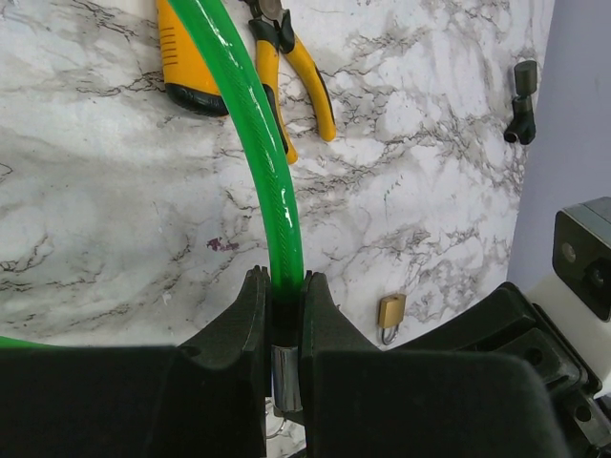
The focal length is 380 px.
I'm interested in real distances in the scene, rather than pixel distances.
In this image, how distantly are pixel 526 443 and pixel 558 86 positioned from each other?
769mm

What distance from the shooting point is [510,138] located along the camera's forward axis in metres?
0.560

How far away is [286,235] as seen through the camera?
0.388 ft

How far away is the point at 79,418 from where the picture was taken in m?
0.030

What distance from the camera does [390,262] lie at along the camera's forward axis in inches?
16.09

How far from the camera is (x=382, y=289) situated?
40.6 centimetres

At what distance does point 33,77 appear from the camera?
0.579 feet

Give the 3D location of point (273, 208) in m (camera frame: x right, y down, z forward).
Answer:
(-0.011, -0.008, 0.115)

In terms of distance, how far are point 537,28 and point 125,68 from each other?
631mm

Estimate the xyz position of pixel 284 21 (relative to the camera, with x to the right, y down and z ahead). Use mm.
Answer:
(-17, -142, 249)

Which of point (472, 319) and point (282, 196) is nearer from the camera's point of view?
point (282, 196)

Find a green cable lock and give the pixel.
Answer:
[271,163]

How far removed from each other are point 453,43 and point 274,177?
0.407 metres

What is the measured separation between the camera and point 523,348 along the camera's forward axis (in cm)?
16.3

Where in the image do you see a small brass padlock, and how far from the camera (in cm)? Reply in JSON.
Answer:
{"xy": [389, 312], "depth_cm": 40.6}

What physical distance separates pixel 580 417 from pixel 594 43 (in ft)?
2.227

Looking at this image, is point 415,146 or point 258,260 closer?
point 258,260

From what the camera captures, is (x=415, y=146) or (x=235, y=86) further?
(x=415, y=146)

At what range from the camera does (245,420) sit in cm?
6.0
